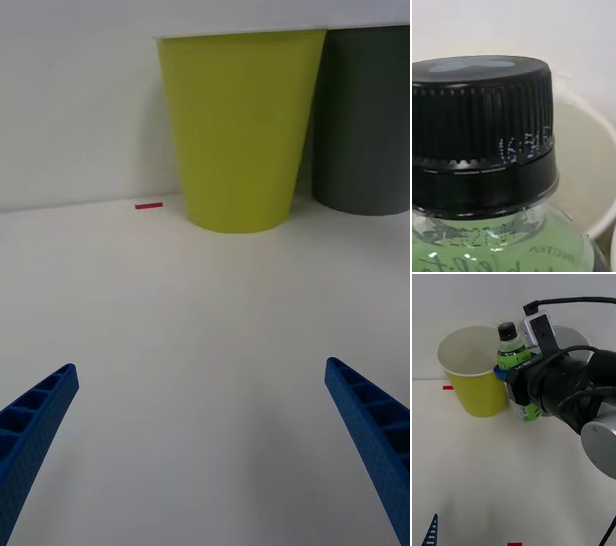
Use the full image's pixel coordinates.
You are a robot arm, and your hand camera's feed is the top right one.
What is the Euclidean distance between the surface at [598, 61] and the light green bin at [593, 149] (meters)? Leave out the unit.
0.072
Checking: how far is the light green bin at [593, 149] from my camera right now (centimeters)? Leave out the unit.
33.9
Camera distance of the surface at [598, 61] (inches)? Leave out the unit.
12.5
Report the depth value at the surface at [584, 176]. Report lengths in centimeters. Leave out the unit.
34.6
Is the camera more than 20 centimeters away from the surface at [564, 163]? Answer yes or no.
Yes.
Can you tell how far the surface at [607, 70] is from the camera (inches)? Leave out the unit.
12.5
